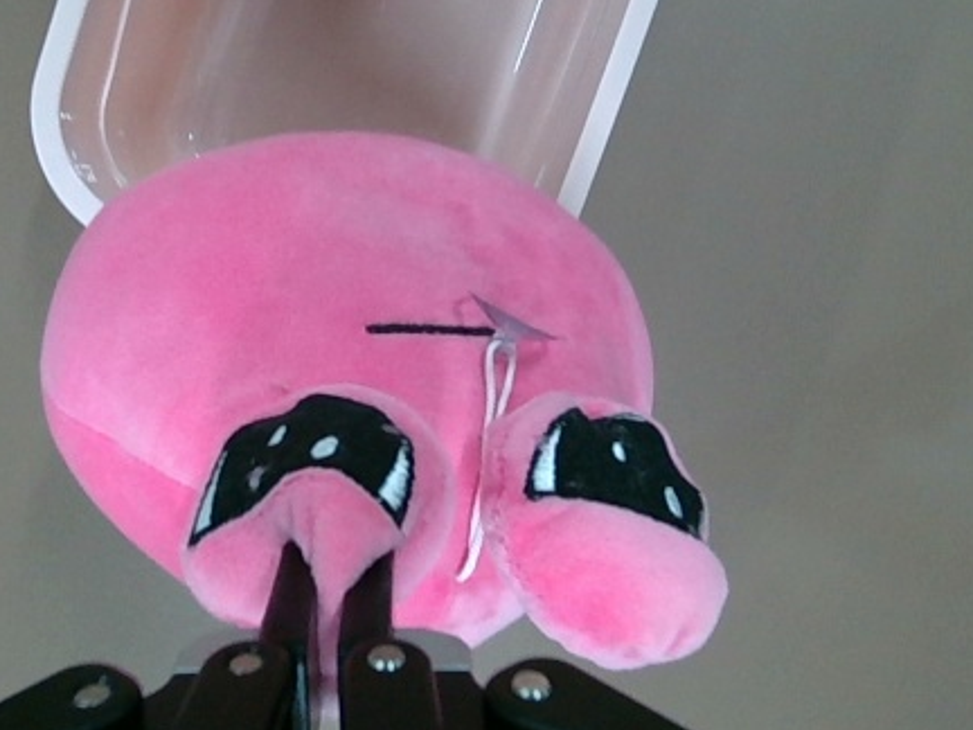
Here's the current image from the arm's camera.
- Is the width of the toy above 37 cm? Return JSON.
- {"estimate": false}
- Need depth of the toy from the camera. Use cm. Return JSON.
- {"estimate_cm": 19.4}
